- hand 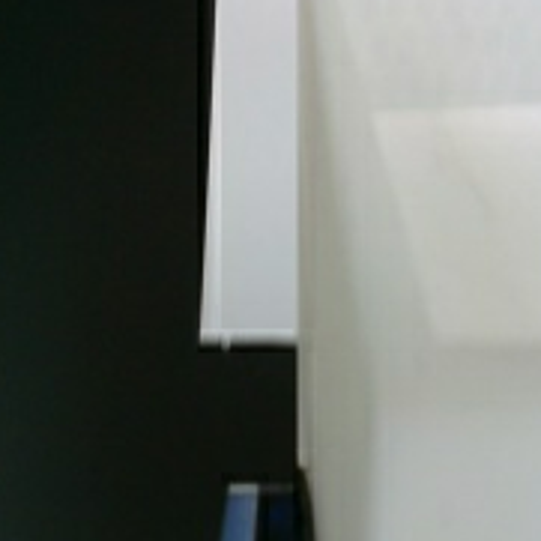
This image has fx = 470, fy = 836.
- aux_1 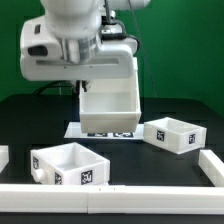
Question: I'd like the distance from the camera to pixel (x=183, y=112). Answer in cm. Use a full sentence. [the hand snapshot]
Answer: The distance between the camera and pixel (x=183, y=112) comes out to 23.7 centimetres.

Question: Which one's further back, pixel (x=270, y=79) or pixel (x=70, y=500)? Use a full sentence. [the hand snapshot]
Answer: Depth comparison of pixel (x=270, y=79) and pixel (x=70, y=500): the farther is pixel (x=270, y=79).

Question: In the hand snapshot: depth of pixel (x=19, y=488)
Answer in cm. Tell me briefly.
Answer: The photo places pixel (x=19, y=488) at a depth of 20.2 centimetres.

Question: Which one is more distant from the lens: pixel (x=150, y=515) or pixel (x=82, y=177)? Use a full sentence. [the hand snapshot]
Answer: Between pixel (x=150, y=515) and pixel (x=82, y=177), the greater distance from the camera belongs to pixel (x=82, y=177).

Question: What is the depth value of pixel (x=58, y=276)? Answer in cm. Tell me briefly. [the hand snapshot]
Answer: Measured from the camera, pixel (x=58, y=276) is 22.1 centimetres away.

